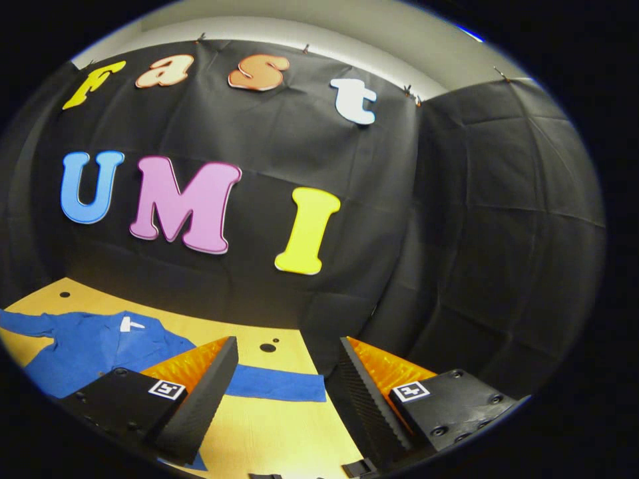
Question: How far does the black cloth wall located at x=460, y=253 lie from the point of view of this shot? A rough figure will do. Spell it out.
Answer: Sixty-seven centimetres.

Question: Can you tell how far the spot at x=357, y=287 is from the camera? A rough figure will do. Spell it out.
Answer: Eighty-four centimetres.

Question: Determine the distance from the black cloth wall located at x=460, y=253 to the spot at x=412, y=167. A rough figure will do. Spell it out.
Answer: Forty-eight centimetres.

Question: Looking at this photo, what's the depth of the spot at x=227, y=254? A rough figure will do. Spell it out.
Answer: Sixty-three centimetres.

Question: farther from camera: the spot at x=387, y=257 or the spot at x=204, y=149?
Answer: The spot at x=387, y=257.

